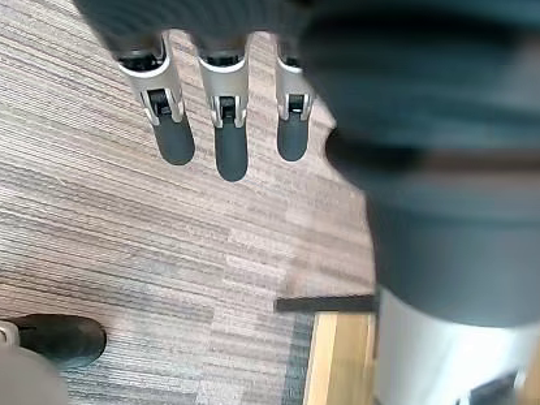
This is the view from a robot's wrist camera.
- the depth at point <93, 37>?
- Roughly 58.1 centimeters
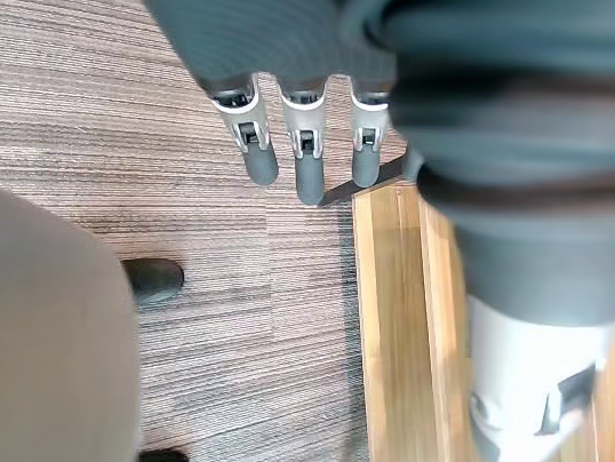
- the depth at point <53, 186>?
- Roughly 48.8 centimeters
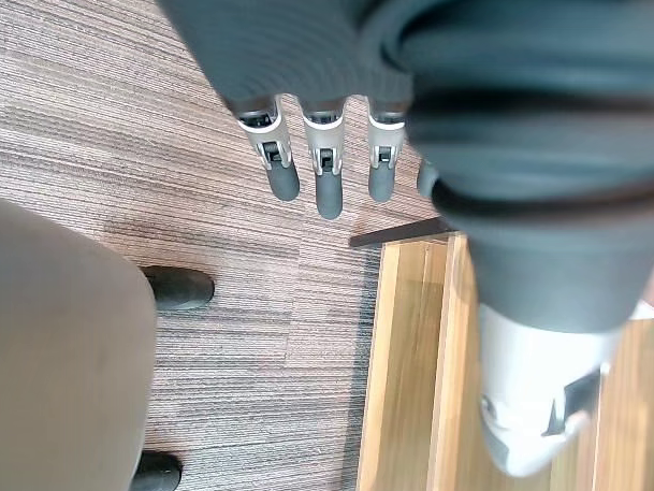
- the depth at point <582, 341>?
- Roughly 6.3 centimeters
